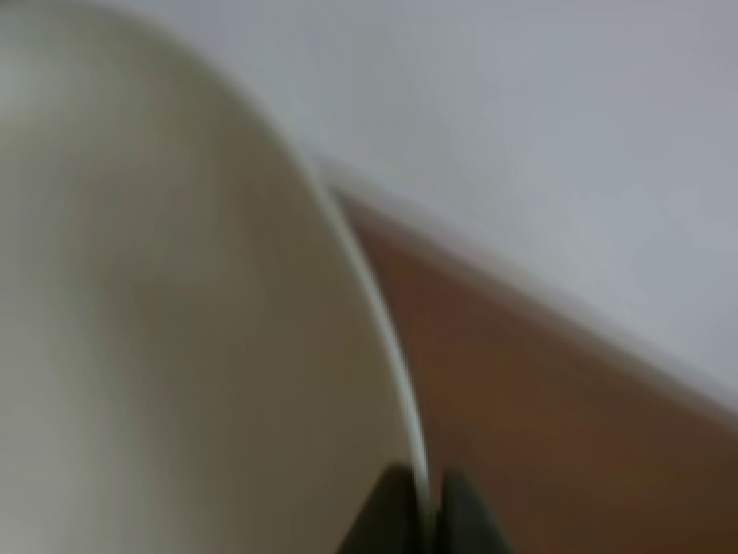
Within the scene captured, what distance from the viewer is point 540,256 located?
53.3 centimetres

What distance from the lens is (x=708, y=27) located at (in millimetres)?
375

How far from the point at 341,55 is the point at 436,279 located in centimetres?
18.5

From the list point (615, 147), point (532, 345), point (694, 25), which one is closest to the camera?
point (694, 25)

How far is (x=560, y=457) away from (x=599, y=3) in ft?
1.049

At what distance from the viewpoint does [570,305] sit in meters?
0.557

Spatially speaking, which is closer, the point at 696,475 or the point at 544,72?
the point at 544,72

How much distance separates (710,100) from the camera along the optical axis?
40.9 cm

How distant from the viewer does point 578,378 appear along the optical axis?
54.5 centimetres

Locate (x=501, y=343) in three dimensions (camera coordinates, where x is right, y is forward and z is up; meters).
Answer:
(0.107, 0.521, -0.053)

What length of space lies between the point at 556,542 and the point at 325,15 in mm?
386

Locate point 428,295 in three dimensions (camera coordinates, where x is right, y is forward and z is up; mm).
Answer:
(47, 507, -14)

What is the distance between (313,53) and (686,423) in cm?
46.1

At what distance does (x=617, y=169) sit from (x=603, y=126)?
0.038 metres

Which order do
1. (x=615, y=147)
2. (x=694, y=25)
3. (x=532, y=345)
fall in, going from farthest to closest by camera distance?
(x=532, y=345) > (x=615, y=147) > (x=694, y=25)

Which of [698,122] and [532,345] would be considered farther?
[532,345]

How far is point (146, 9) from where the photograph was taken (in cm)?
44.9

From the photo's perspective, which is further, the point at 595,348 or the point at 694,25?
the point at 595,348

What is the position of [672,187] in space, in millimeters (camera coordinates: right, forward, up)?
(223, 463, 65)

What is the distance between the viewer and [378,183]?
1.685 feet

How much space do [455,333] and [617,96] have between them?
0.206 metres

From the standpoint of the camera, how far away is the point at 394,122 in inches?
18.61

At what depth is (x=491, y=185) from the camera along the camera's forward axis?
1.624ft
